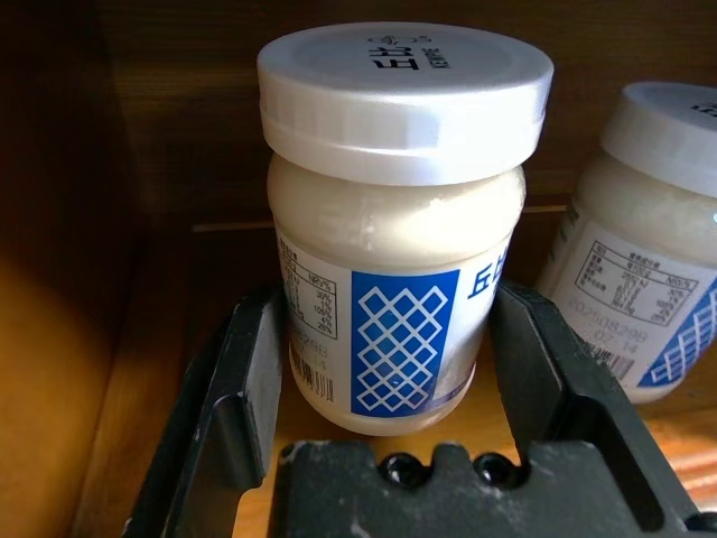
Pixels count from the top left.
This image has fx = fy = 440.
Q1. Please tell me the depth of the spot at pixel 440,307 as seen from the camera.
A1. 8.6 centimeters.

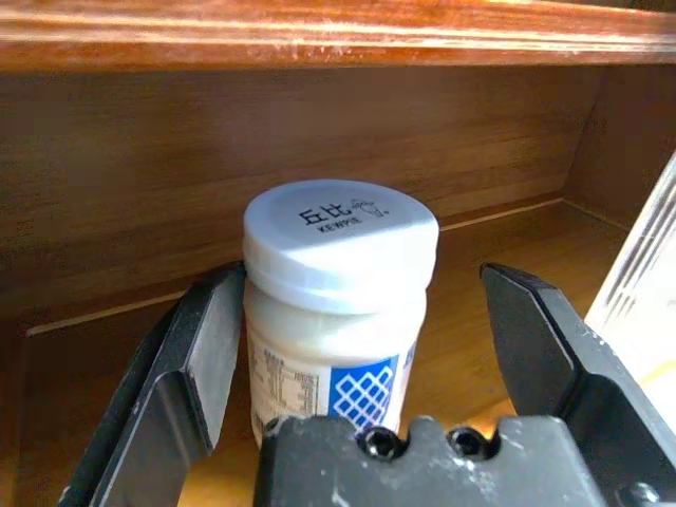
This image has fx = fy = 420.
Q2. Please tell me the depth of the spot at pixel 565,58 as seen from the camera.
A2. 10.3 centimeters.

